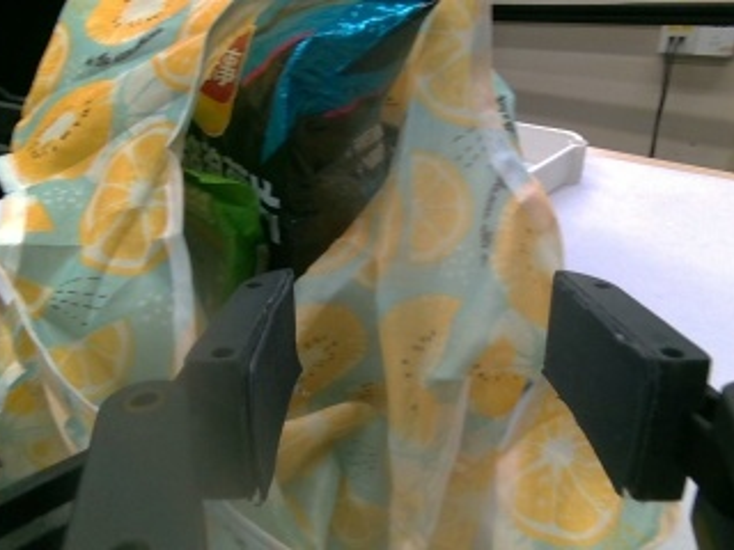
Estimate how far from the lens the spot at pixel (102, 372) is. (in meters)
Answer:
roughly 0.121 meters
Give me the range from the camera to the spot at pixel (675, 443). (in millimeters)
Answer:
roughly 70 millimeters
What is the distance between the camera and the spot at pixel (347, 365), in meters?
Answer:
roughly 0.162 meters
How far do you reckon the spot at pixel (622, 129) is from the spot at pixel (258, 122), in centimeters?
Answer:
roughly 159.1 centimeters
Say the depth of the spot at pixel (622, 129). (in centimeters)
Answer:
roughly 147.1 centimeters
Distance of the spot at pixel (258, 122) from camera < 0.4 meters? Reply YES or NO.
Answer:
YES
